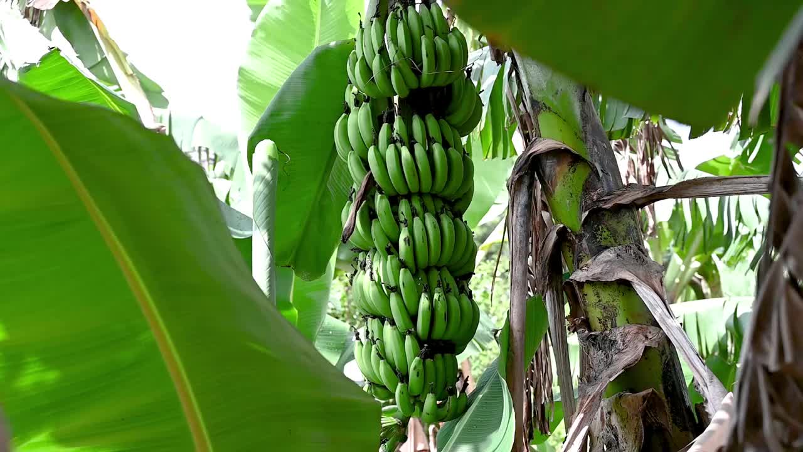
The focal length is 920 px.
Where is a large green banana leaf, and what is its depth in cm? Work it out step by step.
Pixel: (308, 159)
Opposite edges: (302, 277), (318, 46)
Span in the image = √((318 − 302)² + (277 − 46)²) = 232 px
Real span ≈ 72.1 cm
Distance = focal length × real span / span in the image = 920 × 72.1 / 232 = 285.9 cm
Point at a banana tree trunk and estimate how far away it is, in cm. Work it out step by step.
Pixel: (584, 243)
Opposite edges: (542, 66), (655, 449)
Span in the image = √((655 − 542)² + (449 − 66)²) = 399 px
Real span ≈ 103.6 cm
Distance = focal length × real span / span in the image = 920 × 103.6 / 399 = 238.9 cm
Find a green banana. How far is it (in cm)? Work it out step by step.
Pixel: (414, 31)
Opposite edges: (412, 5), (416, 61)
Span in the image = √((416 − 412)² + (61 − 5)²) = 56 px
Real span ≈ 15.9 cm
Distance = focal length × real span / span in the image = 920 × 15.9 / 56 = 261.2 cm
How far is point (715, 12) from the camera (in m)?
1.261
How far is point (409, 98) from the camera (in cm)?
261.5
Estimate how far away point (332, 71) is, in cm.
284.9
